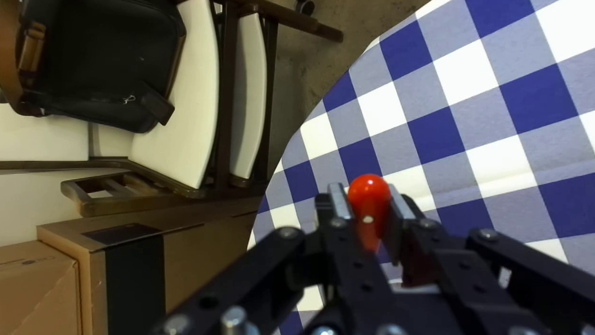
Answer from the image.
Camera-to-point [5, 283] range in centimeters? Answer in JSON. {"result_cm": 73.4}
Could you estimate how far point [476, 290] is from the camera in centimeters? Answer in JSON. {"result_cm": 8.9}
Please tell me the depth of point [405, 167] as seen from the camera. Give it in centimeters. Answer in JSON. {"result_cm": 34.9}
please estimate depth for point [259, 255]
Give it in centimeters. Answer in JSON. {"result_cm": 10.6}
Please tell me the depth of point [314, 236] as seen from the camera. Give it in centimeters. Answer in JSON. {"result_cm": 12.8}
